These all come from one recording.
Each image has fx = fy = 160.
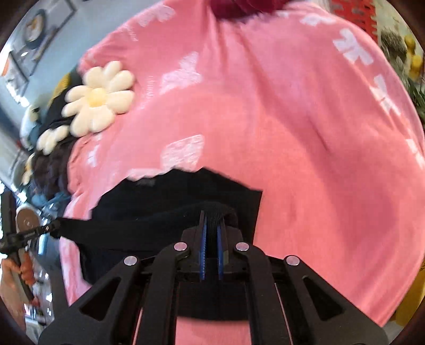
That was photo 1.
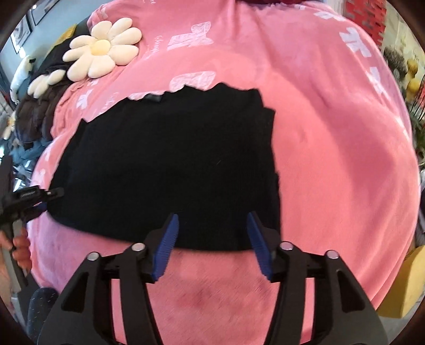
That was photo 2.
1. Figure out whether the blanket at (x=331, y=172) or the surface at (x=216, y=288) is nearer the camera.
surface at (x=216, y=288)
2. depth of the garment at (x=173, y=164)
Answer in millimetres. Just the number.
200
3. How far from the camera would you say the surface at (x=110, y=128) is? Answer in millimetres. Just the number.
260
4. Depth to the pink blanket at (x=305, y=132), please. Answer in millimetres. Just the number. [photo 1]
305
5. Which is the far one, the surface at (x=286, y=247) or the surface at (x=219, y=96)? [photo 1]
surface at (x=219, y=96)
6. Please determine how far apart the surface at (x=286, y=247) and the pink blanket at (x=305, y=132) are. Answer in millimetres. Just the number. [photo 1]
241
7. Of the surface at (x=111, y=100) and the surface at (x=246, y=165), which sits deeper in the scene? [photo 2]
surface at (x=111, y=100)
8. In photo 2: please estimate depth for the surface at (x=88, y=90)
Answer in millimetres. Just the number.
532
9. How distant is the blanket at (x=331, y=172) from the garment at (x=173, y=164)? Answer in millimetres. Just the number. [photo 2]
227
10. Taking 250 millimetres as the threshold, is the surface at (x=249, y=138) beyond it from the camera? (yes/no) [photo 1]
yes
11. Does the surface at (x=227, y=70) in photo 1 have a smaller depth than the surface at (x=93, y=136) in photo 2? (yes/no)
no
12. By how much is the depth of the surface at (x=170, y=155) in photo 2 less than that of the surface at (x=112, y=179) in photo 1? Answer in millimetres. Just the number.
196
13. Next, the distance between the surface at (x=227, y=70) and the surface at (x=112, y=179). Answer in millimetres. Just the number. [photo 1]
537
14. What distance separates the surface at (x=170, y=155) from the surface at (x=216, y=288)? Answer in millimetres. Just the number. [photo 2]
167
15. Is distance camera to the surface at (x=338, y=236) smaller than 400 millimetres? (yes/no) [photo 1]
yes
